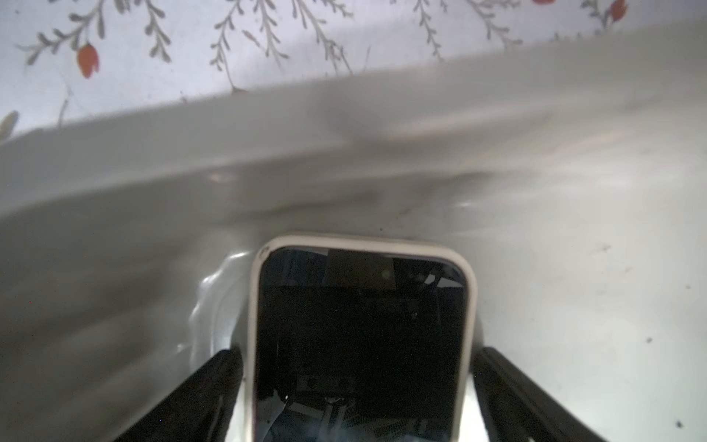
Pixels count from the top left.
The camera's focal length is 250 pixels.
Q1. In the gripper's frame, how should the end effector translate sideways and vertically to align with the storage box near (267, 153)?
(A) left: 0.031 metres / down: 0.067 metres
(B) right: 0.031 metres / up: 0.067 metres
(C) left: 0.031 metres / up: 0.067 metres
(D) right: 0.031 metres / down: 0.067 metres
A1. (C)

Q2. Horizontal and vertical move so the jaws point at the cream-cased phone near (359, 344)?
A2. right: 0.002 metres / up: 0.011 metres

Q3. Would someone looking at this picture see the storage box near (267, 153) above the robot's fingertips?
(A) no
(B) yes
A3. (B)

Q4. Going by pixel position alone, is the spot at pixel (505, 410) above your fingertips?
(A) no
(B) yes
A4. (A)

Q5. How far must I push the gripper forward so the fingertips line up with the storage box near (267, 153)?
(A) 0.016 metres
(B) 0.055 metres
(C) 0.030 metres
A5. (C)

